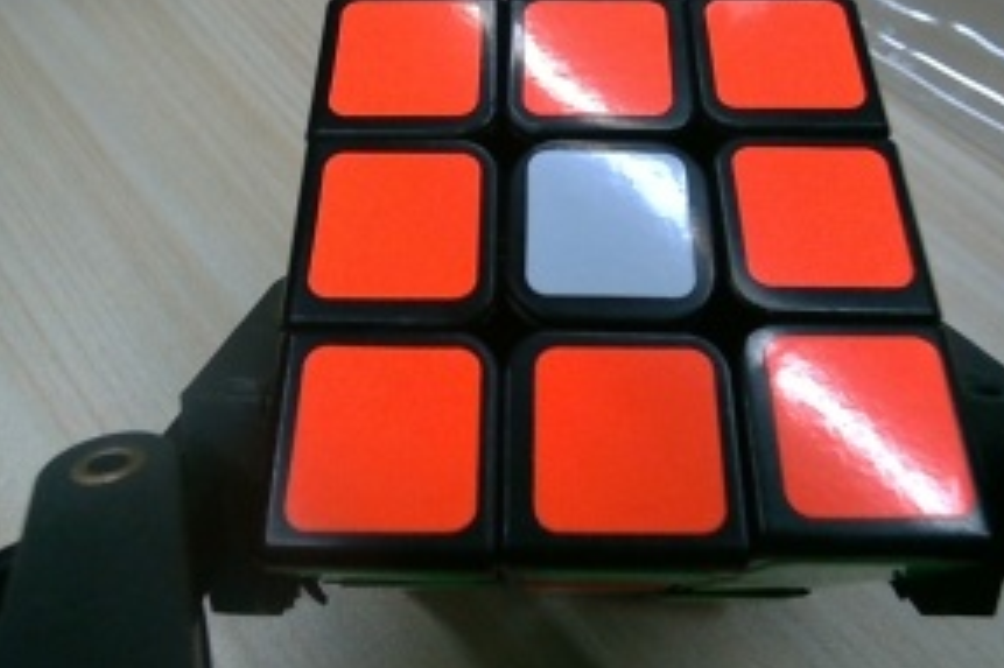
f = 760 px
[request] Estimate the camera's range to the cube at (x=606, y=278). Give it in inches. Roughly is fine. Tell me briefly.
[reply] Looking through the camera, the cube at (x=606, y=278) is about 3in away.
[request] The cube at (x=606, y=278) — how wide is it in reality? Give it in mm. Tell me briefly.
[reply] A gripper closing on the cube at (x=606, y=278) needs an opening of about 17mm.
